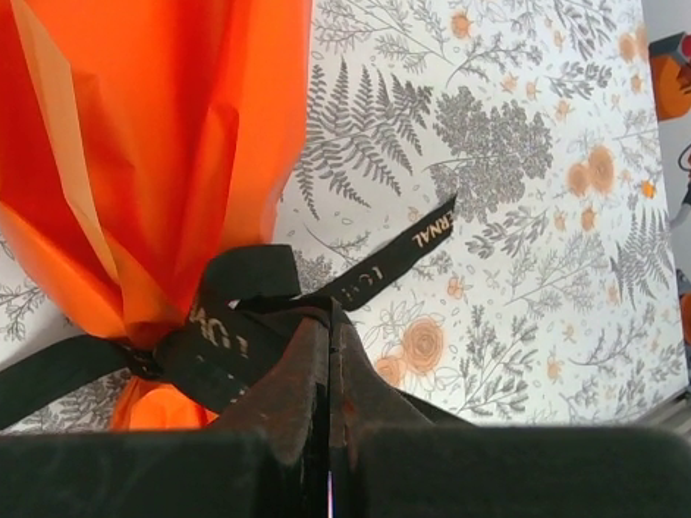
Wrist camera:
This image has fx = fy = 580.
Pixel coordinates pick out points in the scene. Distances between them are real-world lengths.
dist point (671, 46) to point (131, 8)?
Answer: From point (671, 46) to point (131, 8) it is 65.9 cm.
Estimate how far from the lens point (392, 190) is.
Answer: Point (392, 190) has a depth from the camera of 40.6 cm.
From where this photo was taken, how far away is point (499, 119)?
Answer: The distance from the camera to point (499, 119) comes out to 47.6 cm.
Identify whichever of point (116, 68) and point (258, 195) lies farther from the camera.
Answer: Of point (116, 68) and point (258, 195), the one sitting further away is point (258, 195).
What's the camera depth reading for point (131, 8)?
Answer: From the lens, point (131, 8) is about 22.7 cm away.
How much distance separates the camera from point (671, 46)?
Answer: The camera sees point (671, 46) at a depth of 67.3 cm.
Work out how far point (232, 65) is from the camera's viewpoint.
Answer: Point (232, 65) is at a depth of 25.0 cm.
